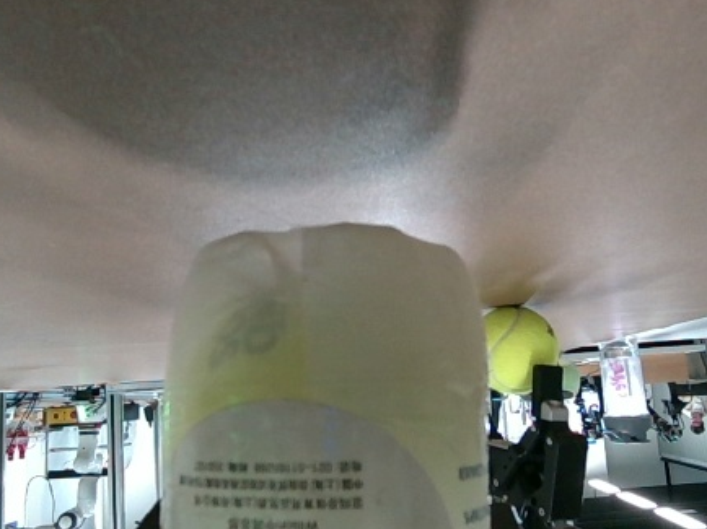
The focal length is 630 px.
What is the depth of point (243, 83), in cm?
11.9
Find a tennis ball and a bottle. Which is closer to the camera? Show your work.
Tennis ball: at (522, 341), depth ≈ 45.6 cm
Bottle: at (326, 513), depth ≈ 11.2 cm
Compare the depths: 11.2 < 45.6
Answer: bottle
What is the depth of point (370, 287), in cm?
12.0
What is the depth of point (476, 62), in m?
0.12
